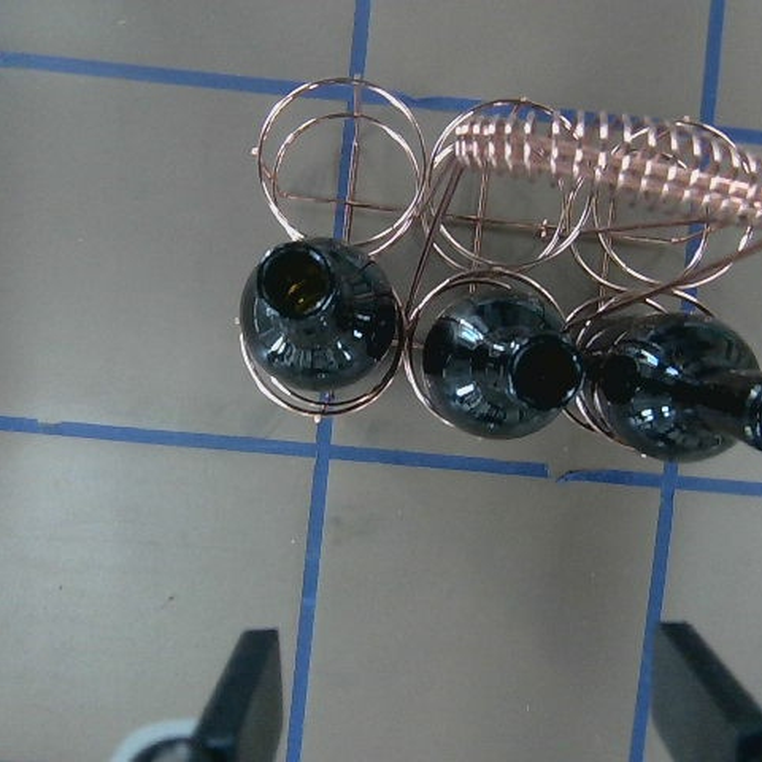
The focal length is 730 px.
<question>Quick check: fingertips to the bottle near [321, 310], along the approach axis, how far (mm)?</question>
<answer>83 mm</answer>
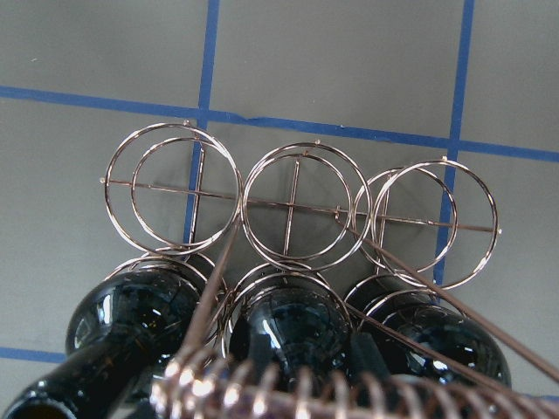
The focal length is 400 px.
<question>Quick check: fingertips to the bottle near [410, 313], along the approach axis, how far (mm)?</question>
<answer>104 mm</answer>
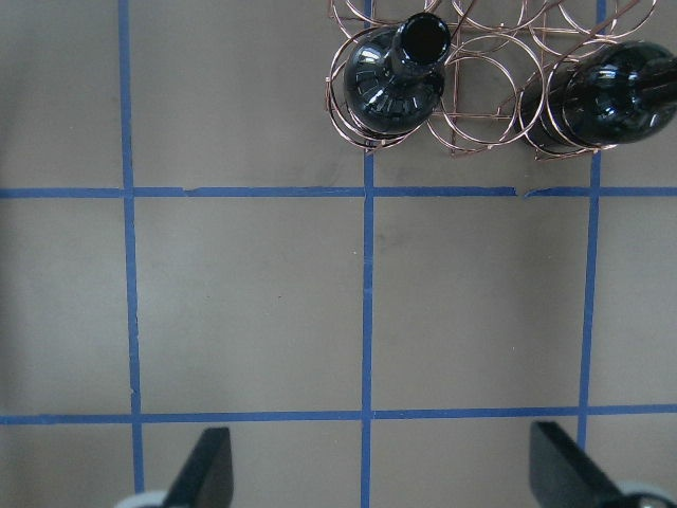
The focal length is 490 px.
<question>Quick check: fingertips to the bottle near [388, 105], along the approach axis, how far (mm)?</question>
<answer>184 mm</answer>
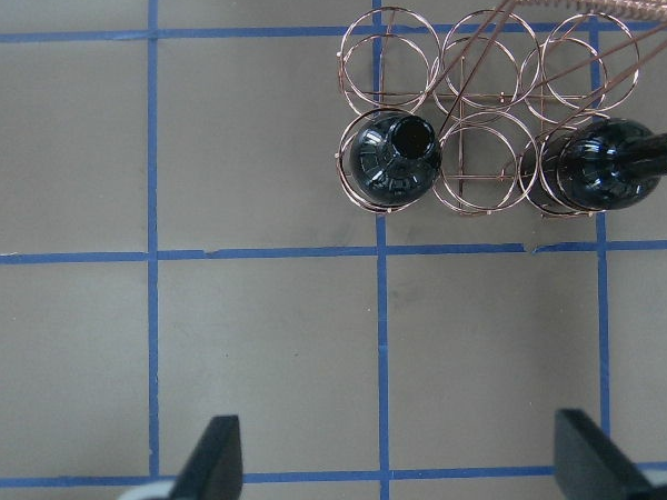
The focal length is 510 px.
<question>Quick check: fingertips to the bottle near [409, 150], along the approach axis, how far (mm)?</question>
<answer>149 mm</answer>
